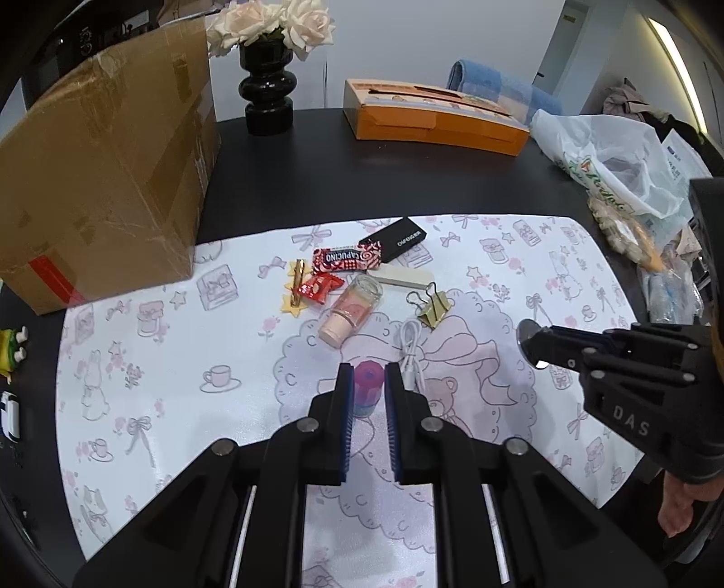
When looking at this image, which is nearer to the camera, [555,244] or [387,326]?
[387,326]

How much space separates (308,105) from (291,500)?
43.16 inches

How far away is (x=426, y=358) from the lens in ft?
0.715

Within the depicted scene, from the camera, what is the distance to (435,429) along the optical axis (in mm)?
73

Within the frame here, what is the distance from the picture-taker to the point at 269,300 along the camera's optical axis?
0.225 m

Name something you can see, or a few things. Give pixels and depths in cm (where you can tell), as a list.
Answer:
- patterned mat (136, 371): 17.2 cm
- yellow star card (297, 290): 21.8 cm
- small purple-to-blue tube (367, 390)

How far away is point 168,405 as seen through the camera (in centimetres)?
16.6

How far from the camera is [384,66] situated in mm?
874

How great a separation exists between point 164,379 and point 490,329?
28.9 centimetres

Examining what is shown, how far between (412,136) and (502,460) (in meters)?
0.440

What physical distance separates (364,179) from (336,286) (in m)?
0.162

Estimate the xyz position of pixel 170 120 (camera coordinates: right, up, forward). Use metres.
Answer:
(-0.165, 0.149, 0.152)

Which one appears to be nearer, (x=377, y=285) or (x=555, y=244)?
(x=377, y=285)

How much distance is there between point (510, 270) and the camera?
0.916 ft

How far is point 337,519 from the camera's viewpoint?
0.148 m

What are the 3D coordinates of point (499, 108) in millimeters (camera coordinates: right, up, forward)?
(267, 387, 420)

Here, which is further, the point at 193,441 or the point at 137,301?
the point at 137,301

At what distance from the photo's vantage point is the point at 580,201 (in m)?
0.412
